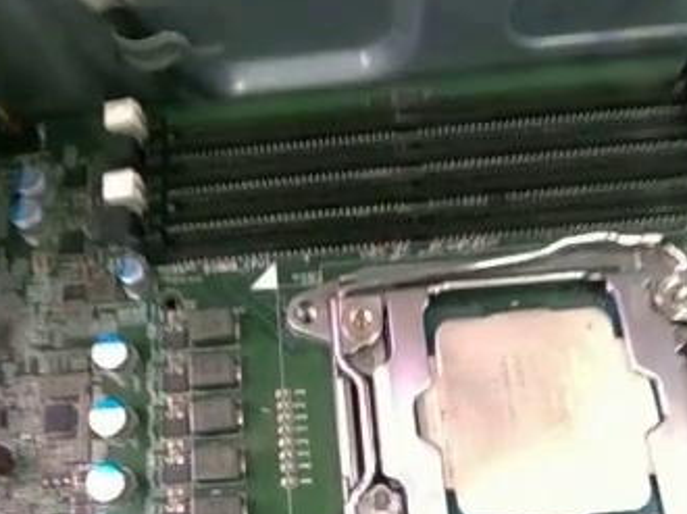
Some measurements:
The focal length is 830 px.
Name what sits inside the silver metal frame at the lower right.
a processor
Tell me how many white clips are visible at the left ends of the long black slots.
There are two white clips.
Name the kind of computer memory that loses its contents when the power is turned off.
volatile memory
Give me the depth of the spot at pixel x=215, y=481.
176 millimeters
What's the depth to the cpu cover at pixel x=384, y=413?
180 millimeters
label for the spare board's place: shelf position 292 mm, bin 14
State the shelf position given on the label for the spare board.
The shelf position is 292 mm.
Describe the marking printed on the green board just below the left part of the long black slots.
It is a solid white triangle.
